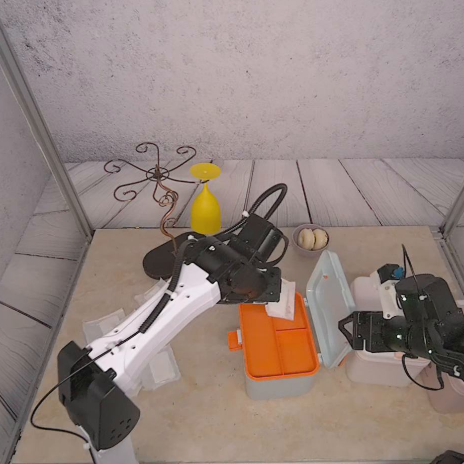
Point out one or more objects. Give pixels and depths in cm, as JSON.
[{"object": "brown wire glass rack", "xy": [164, 257], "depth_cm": 115.0}, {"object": "grey round object behind box", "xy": [309, 239], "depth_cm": 112.6}]
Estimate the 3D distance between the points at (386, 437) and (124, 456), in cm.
55.8
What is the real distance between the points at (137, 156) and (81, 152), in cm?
15.1
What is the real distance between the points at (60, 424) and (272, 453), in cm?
47.6
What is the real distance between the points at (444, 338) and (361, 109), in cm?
66.8
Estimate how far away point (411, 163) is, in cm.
109.0
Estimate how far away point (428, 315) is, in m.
0.527
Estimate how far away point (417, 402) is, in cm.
87.5
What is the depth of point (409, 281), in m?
0.561
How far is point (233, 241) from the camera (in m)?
0.604
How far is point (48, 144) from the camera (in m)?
1.002
